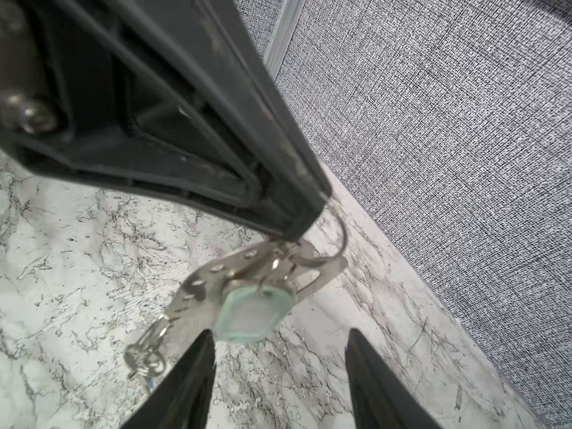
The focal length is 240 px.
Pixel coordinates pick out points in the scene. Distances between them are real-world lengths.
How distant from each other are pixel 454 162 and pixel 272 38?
0.602 m

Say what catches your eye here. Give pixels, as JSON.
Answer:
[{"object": "flat grey plate", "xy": [206, 288]}, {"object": "small key", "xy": [143, 359]}, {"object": "keyring", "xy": [342, 231]}, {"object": "pale tag", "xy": [252, 319]}]

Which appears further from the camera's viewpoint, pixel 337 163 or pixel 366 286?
pixel 337 163

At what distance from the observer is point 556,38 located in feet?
1.214

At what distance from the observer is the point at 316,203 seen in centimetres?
5.0

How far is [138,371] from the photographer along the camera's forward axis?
0.818 ft

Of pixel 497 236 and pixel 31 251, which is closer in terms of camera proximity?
pixel 31 251

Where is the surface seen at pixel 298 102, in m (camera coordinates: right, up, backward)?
(0.038, 0.334, -0.746)

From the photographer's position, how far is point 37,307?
0.818 ft

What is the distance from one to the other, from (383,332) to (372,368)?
0.409 metres

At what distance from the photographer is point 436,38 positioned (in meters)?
0.474

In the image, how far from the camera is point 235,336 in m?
0.097

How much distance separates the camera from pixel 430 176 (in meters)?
0.544

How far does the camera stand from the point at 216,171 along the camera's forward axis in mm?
60

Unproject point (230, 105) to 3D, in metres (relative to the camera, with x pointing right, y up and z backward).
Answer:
(-0.010, 0.018, -0.041)

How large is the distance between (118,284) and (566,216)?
0.696 meters

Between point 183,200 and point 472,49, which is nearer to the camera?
point 183,200

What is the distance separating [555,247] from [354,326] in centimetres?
38.3
